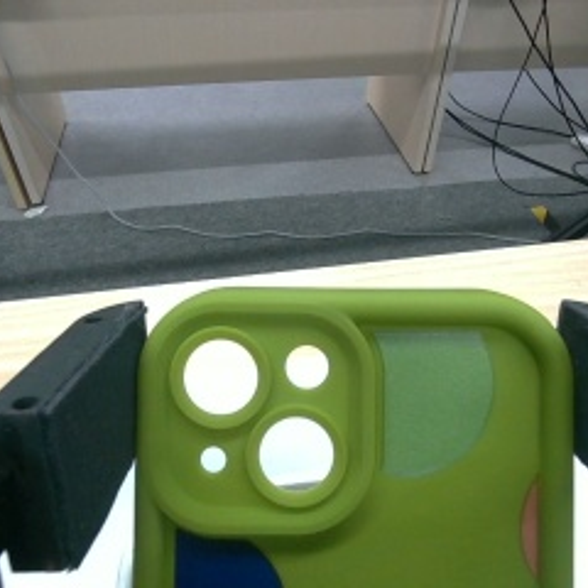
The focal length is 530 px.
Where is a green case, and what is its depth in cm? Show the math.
Location: (354, 412)
Edge pixels: (138, 438), (572, 438)
Span in the image = 572 - 138 = 434 px
True span ≈ 6.7 cm
Depth = focal length * true span / span in the image = 530 * 6.7 / 434 = 8.2 cm
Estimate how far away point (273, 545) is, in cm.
8.5
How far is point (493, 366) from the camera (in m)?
0.08
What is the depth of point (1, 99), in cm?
137.5
